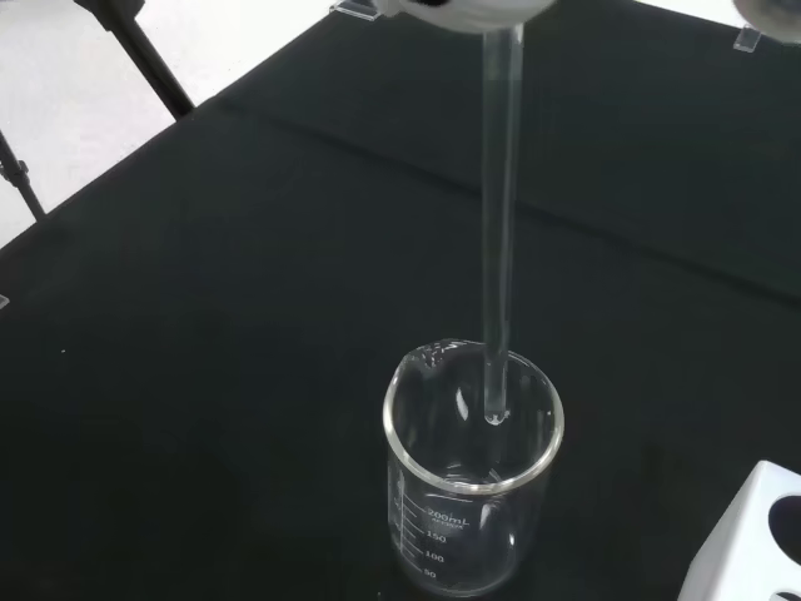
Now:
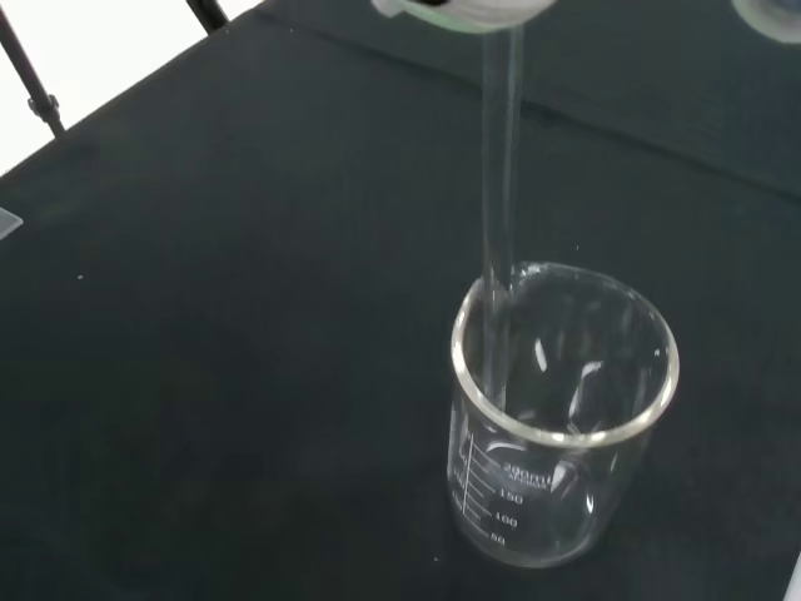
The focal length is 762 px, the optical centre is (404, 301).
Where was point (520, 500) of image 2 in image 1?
[443, 539]
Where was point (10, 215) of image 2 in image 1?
out of view
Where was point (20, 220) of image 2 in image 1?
[7, 300]
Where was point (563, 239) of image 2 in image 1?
[492, 306]
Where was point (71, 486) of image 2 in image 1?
[59, 541]
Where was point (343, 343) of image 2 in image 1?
[299, 405]
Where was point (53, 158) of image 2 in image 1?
[34, 241]
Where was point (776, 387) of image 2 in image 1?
[670, 434]
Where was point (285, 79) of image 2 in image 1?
[246, 163]
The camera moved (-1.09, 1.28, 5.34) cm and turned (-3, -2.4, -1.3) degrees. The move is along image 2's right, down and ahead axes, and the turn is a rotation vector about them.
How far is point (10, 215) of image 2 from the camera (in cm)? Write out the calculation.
In image 1: out of view, so can't triangulate
Depth ≈ 40.9 cm
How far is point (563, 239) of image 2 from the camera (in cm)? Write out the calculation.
In image 1: (492, 306)
Lens distortion: small
Corrected for the turn = (492, 306) rotated by (3, 2.4, 1.3) degrees = (525, 268)
Shift in x = 525 - 563 = -38 px
Pixels from centre = 525 - 404 = 121 px
Depth = (focal length × move right - pixels from centre × move ahead) / shift = (762 × (-1.09) - 121 × 5.34) / (-38) = (-830.58 - 646.14) / (-38) = -1476.72 / (-38) = 38.9 cm
